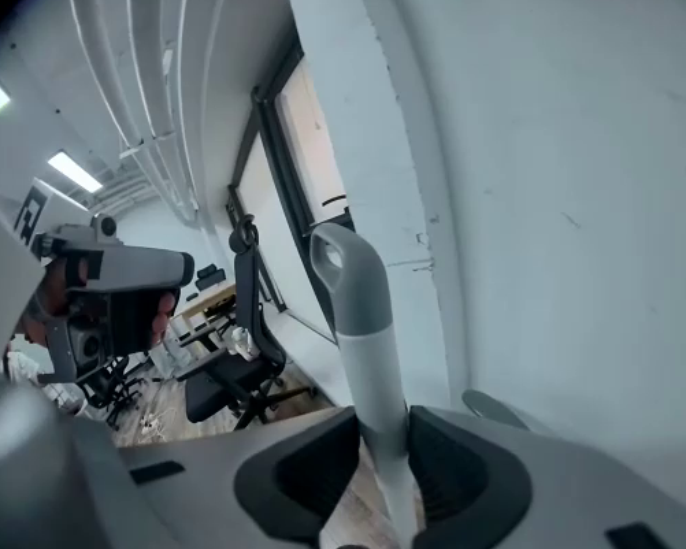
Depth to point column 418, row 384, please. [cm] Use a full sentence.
The depth of point column 418, row 384 is 26.9 centimeters.
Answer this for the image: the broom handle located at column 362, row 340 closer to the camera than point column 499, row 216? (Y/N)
Y
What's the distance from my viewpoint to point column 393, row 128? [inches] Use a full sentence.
The estimated depth of point column 393, row 128 from the camera is 6.3 inches.
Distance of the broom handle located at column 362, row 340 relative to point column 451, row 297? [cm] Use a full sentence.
The broom handle located at column 362, row 340 lies at a distance from point column 451, row 297 of about 15.5 centimeters.
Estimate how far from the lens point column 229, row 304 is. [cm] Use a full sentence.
From the viewpoint of this photo, point column 229, row 304 is 320.1 centimeters away.
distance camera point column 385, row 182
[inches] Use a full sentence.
Point column 385, row 182 appears at a camera distance of 7.5 inches.
